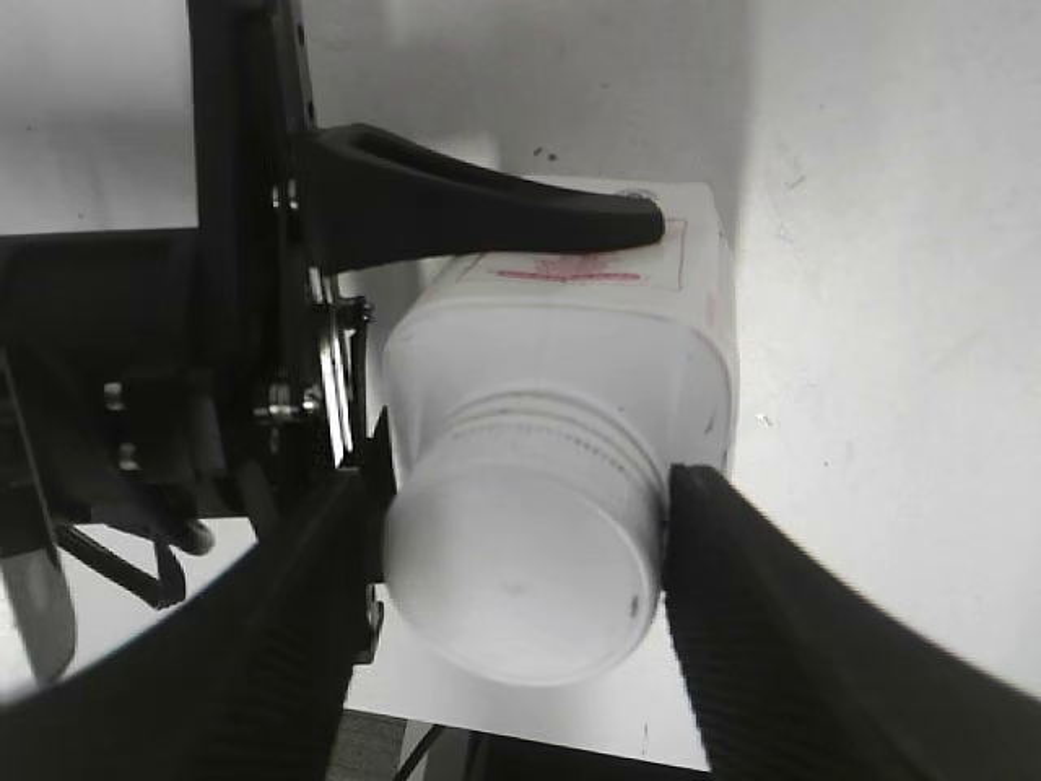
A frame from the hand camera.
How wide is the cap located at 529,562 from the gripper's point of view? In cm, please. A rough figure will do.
Maybe 4 cm.
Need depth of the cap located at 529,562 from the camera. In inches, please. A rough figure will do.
I'd say 4 in.
